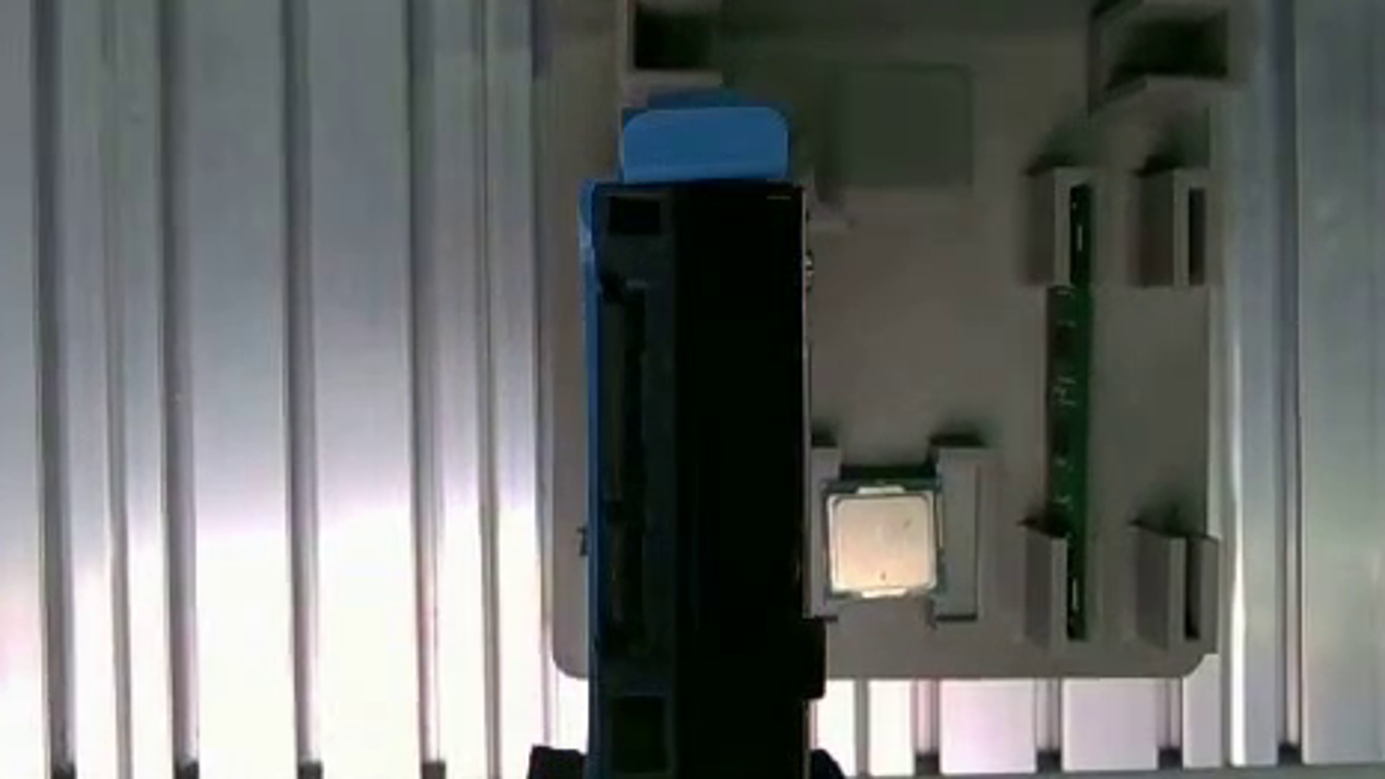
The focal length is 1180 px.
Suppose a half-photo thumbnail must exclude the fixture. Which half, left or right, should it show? Left.
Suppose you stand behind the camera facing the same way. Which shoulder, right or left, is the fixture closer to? Right.
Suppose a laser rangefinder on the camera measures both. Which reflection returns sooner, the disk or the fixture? The disk.
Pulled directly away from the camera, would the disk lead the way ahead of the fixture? No.
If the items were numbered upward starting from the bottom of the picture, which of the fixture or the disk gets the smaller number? The disk.
